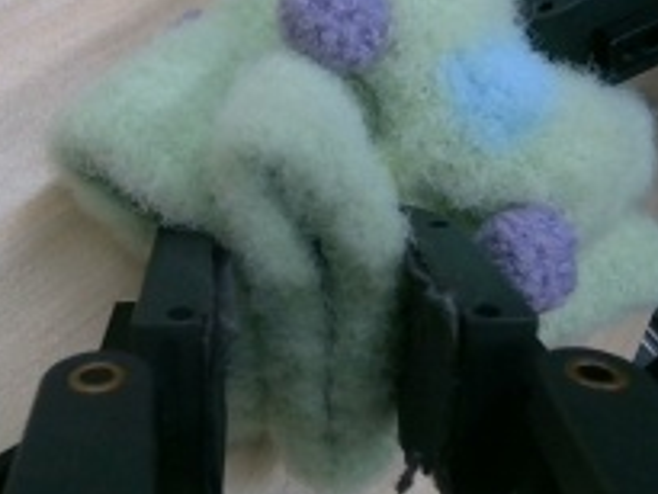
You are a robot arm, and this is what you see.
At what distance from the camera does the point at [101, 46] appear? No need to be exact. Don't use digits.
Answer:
twelve centimetres
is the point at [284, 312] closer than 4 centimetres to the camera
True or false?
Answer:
false
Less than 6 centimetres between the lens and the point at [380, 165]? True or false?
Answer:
false
